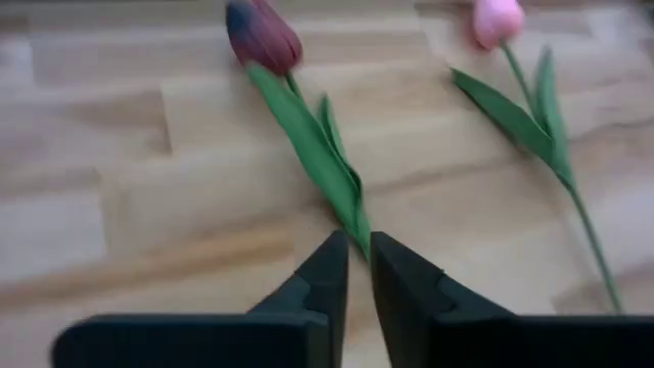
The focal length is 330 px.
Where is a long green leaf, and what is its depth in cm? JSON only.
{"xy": [328, 169], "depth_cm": 16.8}
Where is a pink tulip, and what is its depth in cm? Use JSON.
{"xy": [498, 16], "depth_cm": 22.2}
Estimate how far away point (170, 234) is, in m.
0.158
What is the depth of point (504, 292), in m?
0.196
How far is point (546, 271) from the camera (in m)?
0.208
